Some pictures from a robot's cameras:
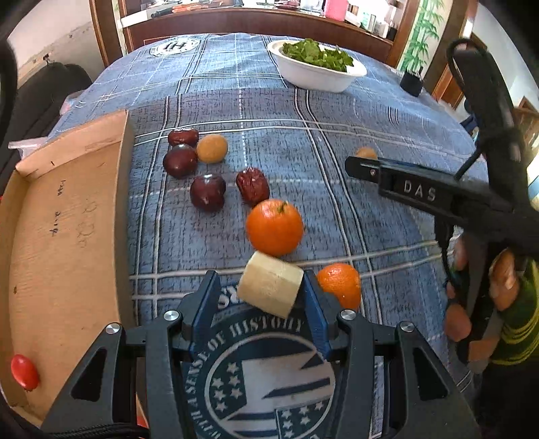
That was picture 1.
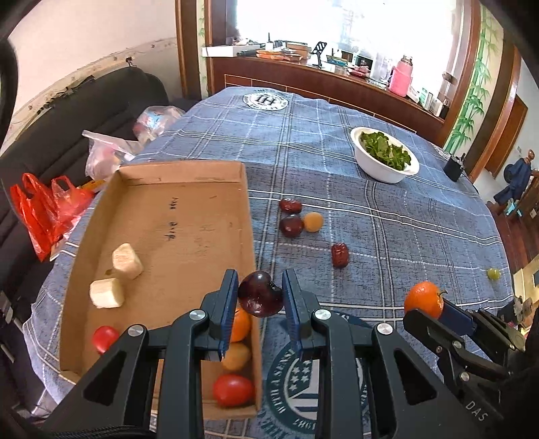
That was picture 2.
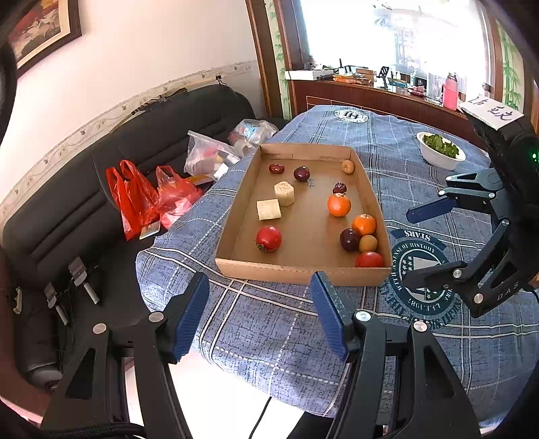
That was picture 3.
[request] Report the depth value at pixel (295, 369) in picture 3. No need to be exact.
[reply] Pixel (295, 369) in picture 3 appears at a camera distance of 158mm.
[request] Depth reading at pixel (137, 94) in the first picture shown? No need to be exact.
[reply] Measured from the camera, pixel (137, 94) in the first picture shown is 235mm away.
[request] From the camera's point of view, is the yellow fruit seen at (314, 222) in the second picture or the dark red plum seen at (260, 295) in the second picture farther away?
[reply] For the dark red plum seen at (260, 295) in the second picture versus the yellow fruit seen at (314, 222) in the second picture, the deeper object is the yellow fruit.
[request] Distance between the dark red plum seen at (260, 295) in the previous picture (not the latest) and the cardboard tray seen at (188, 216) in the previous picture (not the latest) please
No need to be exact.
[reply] The distance separating the dark red plum seen at (260, 295) in the previous picture (not the latest) and the cardboard tray seen at (188, 216) in the previous picture (not the latest) is roughly 180mm.
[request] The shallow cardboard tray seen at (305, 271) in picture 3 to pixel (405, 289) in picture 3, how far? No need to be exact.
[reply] Pixel (405, 289) in picture 3 lies at a distance from the shallow cardboard tray seen at (305, 271) in picture 3 of about 133mm.
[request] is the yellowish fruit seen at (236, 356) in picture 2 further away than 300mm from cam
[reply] no
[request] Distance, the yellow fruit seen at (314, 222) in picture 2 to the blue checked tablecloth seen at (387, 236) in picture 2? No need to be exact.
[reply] The direct distance between the yellow fruit seen at (314, 222) in picture 2 and the blue checked tablecloth seen at (387, 236) in picture 2 works out to 121mm.
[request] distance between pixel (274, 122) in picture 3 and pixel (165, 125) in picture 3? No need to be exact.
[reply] The vector from pixel (274, 122) in picture 3 to pixel (165, 125) in picture 3 has a length of 676mm.
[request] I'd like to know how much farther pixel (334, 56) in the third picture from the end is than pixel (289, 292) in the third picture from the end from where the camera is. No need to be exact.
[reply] The distance from the camera to pixel (334, 56) in the third picture from the end minus the distance to pixel (289, 292) in the third picture from the end comes out to 108mm.
